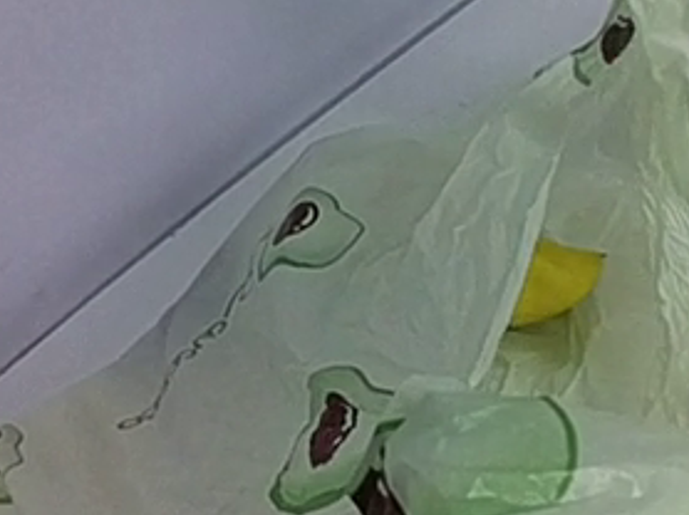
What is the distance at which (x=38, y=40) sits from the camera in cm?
49.2

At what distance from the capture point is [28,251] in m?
0.544

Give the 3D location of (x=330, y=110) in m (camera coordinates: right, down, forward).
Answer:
(-0.011, -0.113, 0.644)

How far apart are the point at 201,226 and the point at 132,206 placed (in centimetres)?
5.3

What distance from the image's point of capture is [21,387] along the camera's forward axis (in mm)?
525

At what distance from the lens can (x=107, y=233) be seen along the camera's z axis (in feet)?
1.908

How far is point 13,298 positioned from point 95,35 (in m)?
0.185

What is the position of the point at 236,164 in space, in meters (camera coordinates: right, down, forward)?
(-0.082, -0.069, 0.634)

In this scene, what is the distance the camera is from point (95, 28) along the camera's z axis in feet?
1.684

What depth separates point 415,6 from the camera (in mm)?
694

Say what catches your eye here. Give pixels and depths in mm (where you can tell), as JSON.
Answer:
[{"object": "yellow fruit", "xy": [553, 281], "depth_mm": 382}, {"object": "bag", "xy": [306, 471]}]

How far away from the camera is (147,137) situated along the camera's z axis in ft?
1.877

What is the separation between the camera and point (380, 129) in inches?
23.81
